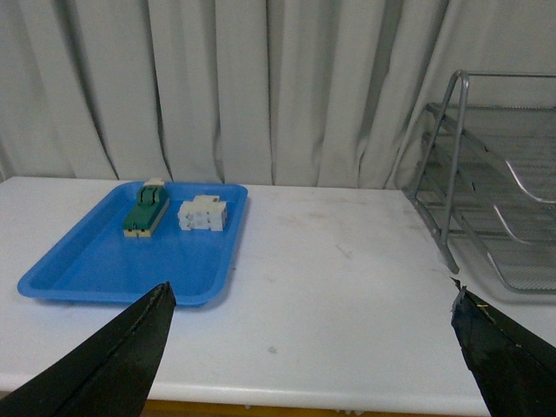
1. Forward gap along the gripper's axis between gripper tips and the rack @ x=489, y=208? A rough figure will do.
32 cm.
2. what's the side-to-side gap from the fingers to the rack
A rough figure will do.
Right by 27 cm.
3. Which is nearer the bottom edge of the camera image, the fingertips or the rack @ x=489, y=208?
The fingertips.
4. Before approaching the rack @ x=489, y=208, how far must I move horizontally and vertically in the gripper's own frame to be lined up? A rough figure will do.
Right by 27 cm and down by 15 cm.
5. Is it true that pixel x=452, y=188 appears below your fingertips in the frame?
No.
